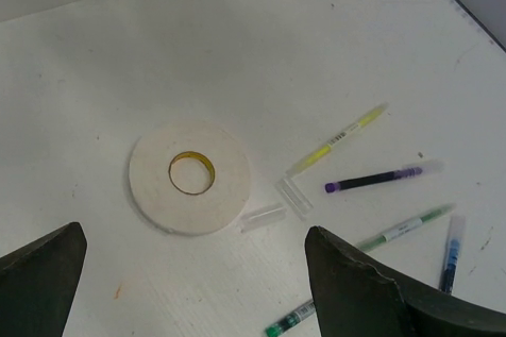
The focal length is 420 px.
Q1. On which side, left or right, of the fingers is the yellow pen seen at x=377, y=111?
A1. Right.

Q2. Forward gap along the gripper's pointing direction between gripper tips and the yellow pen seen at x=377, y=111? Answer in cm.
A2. 27 centimetres.

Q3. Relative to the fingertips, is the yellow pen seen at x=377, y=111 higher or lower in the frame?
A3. Higher.

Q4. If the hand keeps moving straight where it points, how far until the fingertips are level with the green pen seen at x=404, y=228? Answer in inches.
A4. 6 inches.

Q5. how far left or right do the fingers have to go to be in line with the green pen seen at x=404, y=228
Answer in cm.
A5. Right by 20 centimetres.

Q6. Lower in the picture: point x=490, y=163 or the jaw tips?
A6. The jaw tips.

